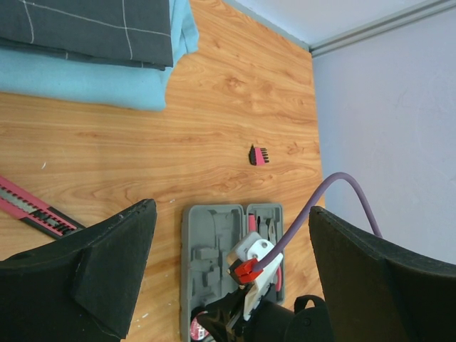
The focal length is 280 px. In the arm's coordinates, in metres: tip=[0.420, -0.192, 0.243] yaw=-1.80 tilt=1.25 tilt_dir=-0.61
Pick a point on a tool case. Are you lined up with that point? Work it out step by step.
Tool case: pixel (212, 228)
Spot straight below the gripper: (74, 215)
Error right in the picture ≈ 0.204 m
Error up in the picture ≈ -0.009 m
Picture right, in the arm's axes = (cos(yaw), sin(yaw)) = (cos(-1.80), sin(-1.80)) = (-0.227, -0.974)
Picture up, in the arm's axes = (-sin(yaw), cos(yaw)) = (0.974, -0.227)
Move = error right × picture right + error up × picture up = 0.204 × (-0.227, -0.974) + (-0.009) × (0.974, -0.227) = (-0.055, -0.197) m
New position = tip + move = (0.420, -0.192) + (-0.055, -0.197) = (0.365, -0.389) m
Length of the move = √((-0.055)² + (-0.197)²) = 0.205 m
Lined up (within 0.02 m)? 0.205 ≥ 0.02, so no
